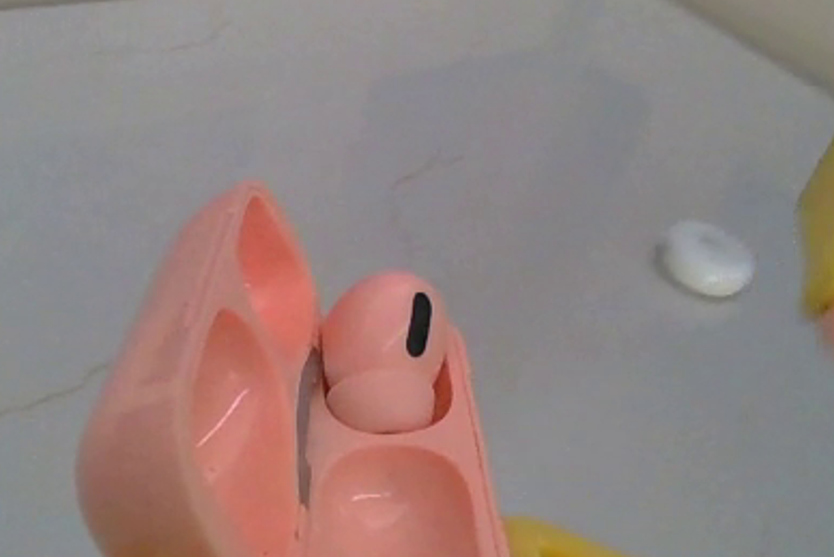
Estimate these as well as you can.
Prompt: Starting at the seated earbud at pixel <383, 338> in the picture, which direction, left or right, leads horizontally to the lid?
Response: Left.

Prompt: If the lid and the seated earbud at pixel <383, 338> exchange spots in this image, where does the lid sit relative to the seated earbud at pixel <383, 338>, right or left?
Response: Right.

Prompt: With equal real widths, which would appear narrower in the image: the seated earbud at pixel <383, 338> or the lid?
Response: The seated earbud.

